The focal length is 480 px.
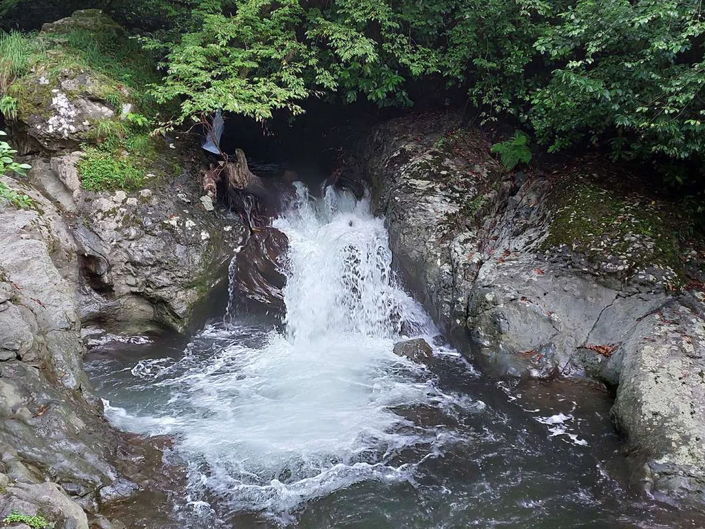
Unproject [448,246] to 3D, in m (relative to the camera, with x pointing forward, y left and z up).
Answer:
(8.43, -1.71, 0.32)

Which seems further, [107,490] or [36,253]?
[36,253]

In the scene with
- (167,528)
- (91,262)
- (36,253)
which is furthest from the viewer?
(91,262)

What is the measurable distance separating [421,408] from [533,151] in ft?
18.8

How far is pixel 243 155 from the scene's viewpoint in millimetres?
9980

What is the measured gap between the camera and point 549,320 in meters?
6.89

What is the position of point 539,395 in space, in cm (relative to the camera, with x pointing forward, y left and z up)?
(636, -252, -176)

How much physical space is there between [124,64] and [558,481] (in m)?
10.0

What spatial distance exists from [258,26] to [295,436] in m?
7.05

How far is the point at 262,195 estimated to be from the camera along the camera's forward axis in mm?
10324

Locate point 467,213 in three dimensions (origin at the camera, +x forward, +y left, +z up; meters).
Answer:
(8.86, -2.15, 0.96)

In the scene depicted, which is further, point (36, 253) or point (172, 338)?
point (172, 338)

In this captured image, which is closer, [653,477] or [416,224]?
[653,477]

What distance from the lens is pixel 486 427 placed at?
596cm

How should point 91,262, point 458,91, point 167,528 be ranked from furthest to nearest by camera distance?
point 458,91 → point 91,262 → point 167,528

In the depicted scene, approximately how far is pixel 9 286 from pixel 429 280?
600cm

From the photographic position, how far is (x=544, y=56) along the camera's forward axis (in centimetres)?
858

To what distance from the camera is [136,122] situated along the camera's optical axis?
8.75m

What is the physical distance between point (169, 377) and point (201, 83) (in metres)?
4.89

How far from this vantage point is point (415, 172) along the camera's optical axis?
938 cm

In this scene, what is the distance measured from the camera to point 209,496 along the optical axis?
4812 mm

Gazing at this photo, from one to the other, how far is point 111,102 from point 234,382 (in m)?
5.48

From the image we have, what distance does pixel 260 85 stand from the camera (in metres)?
8.30
